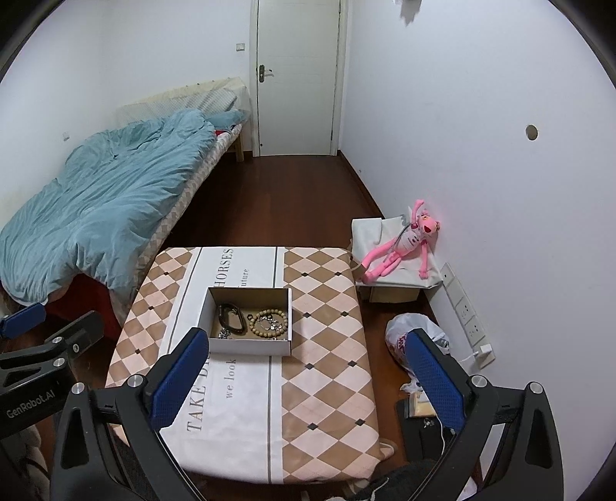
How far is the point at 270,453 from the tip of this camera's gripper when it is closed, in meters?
0.340

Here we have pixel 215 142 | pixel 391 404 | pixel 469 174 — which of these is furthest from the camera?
pixel 215 142

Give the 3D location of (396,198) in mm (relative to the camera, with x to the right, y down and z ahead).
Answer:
(522, -367, 1269)

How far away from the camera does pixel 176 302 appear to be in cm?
51.9

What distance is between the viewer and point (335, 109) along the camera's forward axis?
2.104 metres

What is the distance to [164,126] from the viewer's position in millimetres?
1499

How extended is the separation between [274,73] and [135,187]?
1.907 meters

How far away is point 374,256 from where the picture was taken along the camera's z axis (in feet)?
3.308

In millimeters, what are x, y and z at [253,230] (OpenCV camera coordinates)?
(-334, -203, 1472)

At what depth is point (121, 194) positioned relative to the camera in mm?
723

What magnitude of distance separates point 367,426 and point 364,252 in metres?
0.807

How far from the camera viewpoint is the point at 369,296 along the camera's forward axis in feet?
3.400

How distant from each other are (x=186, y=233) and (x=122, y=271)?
3.249 feet

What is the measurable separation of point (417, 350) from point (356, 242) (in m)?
1.053

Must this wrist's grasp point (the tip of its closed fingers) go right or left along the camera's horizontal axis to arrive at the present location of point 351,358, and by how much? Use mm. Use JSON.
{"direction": "right", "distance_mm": 89}

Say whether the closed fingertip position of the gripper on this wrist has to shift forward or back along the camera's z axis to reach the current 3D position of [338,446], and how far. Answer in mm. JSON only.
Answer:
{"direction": "forward", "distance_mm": 186}

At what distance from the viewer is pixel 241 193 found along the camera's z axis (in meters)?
1.824

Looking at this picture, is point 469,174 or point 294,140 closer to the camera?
point 469,174

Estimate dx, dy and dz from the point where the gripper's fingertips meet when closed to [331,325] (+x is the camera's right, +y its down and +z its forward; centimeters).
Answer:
(5.4, 10.0, 36.9)

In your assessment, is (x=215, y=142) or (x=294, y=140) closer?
(x=215, y=142)

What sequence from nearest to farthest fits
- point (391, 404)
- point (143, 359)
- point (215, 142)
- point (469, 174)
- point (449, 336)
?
1. point (143, 359)
2. point (469, 174)
3. point (391, 404)
4. point (449, 336)
5. point (215, 142)

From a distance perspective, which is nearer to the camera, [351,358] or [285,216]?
[351,358]

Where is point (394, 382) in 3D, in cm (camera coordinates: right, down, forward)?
(34.4, 47.2, 80.3)

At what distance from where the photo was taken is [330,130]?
2.277 m

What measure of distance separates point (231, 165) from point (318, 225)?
1391mm

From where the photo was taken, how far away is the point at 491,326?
1.909 feet

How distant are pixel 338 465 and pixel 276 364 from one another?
23.0 centimetres
